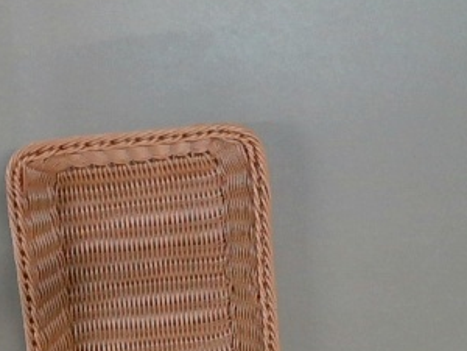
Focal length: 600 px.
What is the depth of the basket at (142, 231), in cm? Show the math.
Actual size ≈ 24.0 cm
Edge pixels: (24, 312), (272, 290)
Size in pixels = √((272 - 24)² + (312 - 290)²) = 249 px
Depth = focal length · actual size / size in pixels = 600 · 24.0 / 249 = 57.8 cm
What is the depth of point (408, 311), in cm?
64.2
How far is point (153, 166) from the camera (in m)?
0.62
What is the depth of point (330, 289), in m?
0.64
